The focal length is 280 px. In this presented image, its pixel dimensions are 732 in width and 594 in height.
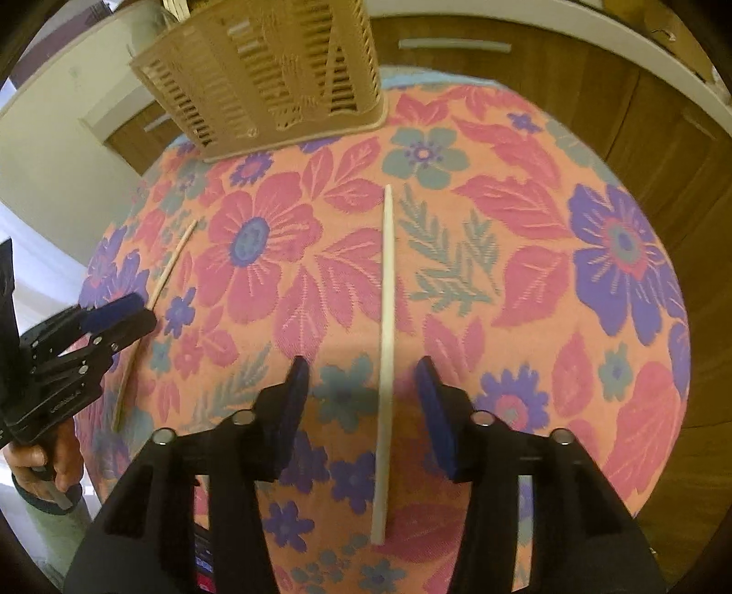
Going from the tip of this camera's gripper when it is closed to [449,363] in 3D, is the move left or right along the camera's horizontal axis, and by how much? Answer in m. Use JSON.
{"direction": "right", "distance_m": 0.039}

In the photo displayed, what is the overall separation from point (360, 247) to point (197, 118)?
0.191m

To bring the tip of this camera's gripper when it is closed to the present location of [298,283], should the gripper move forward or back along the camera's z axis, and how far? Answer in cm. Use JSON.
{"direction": "forward", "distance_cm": 2.7}

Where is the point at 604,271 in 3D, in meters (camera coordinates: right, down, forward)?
(0.143, -0.016, 0.122)

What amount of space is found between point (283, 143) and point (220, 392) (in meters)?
0.196

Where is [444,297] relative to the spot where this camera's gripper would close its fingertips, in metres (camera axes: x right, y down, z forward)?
(0.039, -0.037, 0.008)

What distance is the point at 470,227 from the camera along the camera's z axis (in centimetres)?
14.8

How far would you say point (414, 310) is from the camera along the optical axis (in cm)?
13.8

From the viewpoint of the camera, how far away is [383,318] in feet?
0.454

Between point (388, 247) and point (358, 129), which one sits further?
point (358, 129)

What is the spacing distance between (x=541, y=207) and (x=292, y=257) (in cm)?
15.8

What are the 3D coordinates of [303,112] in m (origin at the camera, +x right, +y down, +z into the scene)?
(-0.047, -0.141, 0.177)

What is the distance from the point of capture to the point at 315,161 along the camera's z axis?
19.0cm

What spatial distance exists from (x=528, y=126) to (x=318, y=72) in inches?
6.55

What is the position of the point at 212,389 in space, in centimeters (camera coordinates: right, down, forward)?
(-9.2, 5.5, 14.4)

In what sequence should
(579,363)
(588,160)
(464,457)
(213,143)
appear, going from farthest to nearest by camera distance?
(213,143)
(588,160)
(579,363)
(464,457)

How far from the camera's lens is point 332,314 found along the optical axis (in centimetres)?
14.6

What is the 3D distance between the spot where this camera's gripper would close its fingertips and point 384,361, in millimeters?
11

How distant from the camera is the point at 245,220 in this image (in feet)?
0.601

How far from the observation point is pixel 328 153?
0.627 feet

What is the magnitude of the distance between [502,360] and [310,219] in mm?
137

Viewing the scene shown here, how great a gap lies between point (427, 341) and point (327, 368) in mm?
51

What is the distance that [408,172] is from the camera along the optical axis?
169 millimetres

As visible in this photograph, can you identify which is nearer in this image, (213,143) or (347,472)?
(347,472)

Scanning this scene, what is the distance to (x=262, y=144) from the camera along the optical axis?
207 millimetres

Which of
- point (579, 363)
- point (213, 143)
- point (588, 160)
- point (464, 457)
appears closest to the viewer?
point (464, 457)
